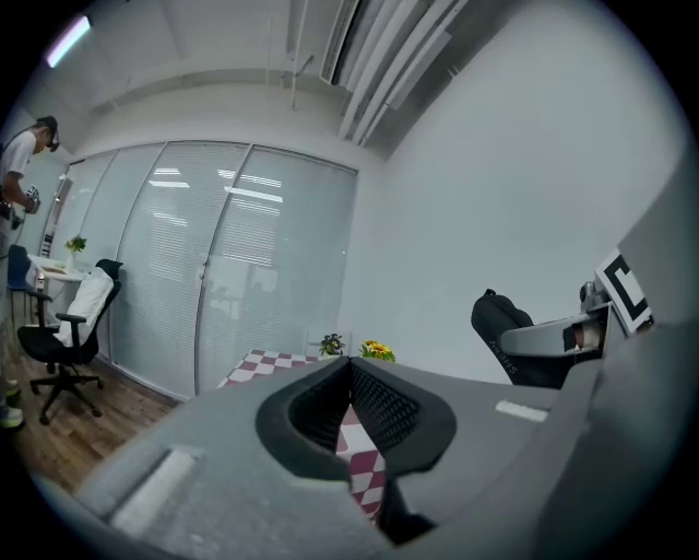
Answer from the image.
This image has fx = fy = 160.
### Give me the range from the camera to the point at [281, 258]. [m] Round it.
1.2m

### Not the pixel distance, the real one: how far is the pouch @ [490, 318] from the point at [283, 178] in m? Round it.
1.6m

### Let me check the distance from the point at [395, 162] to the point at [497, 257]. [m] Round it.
1.4m

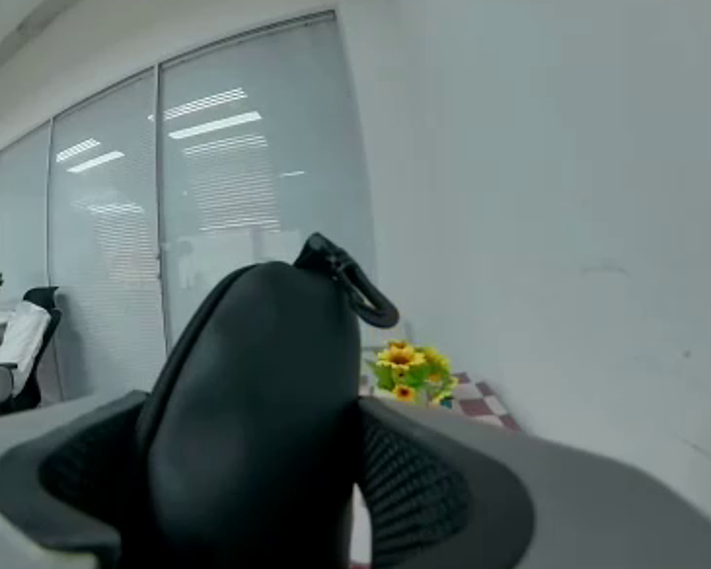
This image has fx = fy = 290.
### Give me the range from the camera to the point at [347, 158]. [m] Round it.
1.2m

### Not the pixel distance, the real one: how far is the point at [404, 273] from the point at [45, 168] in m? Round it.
2.5m

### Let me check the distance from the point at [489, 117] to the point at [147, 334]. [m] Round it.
1.7m

